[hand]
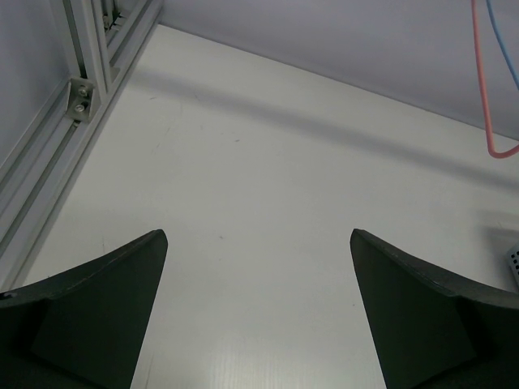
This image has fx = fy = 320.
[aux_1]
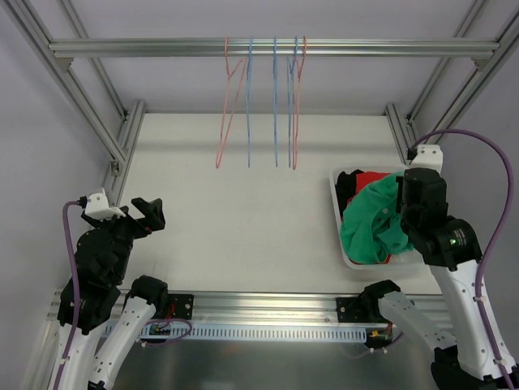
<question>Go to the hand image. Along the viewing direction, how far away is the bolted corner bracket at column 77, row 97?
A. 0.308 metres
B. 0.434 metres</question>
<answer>B</answer>
